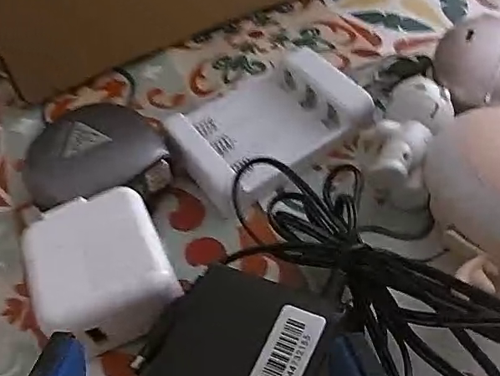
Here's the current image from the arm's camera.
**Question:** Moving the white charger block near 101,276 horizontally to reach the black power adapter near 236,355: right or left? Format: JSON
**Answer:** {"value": "right"}

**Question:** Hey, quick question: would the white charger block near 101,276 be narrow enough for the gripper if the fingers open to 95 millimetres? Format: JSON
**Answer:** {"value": true}

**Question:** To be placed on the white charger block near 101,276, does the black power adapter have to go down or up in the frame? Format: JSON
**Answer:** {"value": "up"}

